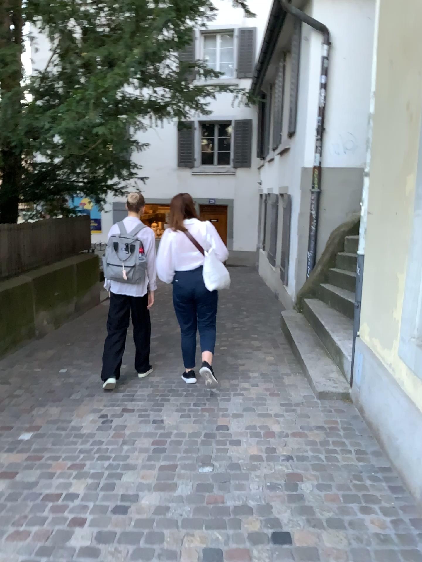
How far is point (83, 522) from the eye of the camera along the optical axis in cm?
227

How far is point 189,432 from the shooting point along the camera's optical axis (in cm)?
317

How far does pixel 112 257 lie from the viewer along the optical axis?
397 centimetres

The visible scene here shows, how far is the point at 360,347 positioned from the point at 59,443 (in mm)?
2117

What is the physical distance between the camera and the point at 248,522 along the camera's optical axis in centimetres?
222

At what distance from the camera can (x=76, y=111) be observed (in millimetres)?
3822

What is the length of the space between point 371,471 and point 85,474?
5.30ft

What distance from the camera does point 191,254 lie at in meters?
3.89

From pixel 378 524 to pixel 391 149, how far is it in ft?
6.97

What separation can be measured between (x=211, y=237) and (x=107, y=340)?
1.30 meters

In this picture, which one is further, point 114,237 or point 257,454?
point 114,237

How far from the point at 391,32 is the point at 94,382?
3.53m

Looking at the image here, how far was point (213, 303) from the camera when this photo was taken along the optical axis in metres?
4.05

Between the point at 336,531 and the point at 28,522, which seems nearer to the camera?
the point at 336,531

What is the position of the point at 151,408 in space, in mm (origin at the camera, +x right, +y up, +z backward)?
(-450, -1030, -3604)

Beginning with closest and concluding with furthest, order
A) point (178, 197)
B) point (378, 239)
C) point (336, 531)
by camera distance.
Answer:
point (336, 531), point (378, 239), point (178, 197)

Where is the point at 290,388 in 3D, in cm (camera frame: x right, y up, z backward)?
(67, -95, -392)

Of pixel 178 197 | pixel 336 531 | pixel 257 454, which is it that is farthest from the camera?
pixel 178 197

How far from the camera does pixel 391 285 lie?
300 centimetres

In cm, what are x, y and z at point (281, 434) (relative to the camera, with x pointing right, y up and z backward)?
(47, -106, -309)

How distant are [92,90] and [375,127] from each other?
2.26 m

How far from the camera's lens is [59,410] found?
3621 millimetres

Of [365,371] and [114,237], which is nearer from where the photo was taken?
[365,371]
